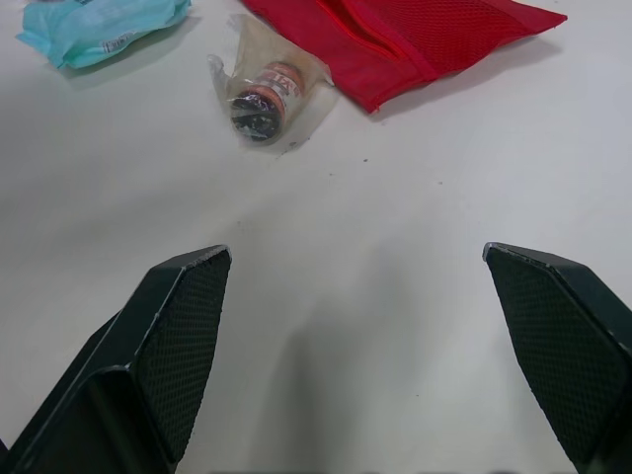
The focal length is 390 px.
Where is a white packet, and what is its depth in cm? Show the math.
Location: (279, 93)
Edges: (238, 132), (293, 45)
Apparent size = √((293 − 238)² + (132 − 45)²) = 103 px
Real size ≈ 5.1 cm
Distance from the camera = focal length × real size ÷ apparent size = 390 × 5.1 ÷ 103 = 19.3 cm
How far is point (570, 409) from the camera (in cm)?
6.9
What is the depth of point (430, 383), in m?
0.135
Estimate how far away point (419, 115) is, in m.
0.211
